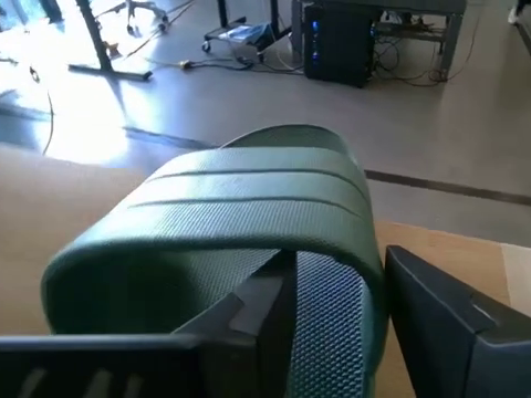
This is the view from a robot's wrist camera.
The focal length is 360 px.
Distance between end-effector fingertips and the sage green slide seen at column 258, row 197 in mm? Answer in a sentence.
Answer:
The gap between the jaw tips and the sage green slide seen at column 258, row 197 is about 33 millimeters.
